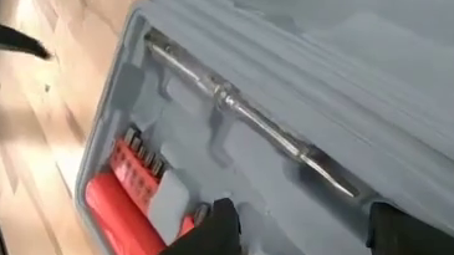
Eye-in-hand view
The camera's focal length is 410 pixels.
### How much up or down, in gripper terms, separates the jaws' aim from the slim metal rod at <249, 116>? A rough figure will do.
2cm up.

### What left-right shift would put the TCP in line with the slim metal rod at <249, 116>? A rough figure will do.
2cm to the left.

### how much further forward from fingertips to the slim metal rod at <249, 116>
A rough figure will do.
Approximately 4cm.

